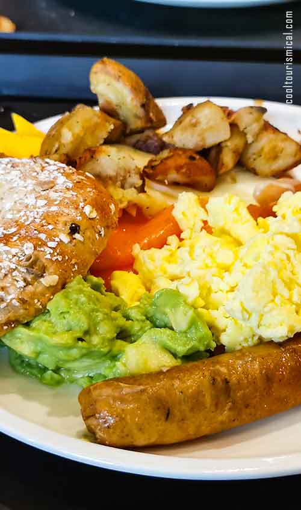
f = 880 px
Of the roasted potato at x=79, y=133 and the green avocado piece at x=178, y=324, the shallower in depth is the green avocado piece.
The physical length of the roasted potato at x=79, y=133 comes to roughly 47 millimeters.
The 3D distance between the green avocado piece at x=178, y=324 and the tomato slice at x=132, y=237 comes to 87 millimeters.
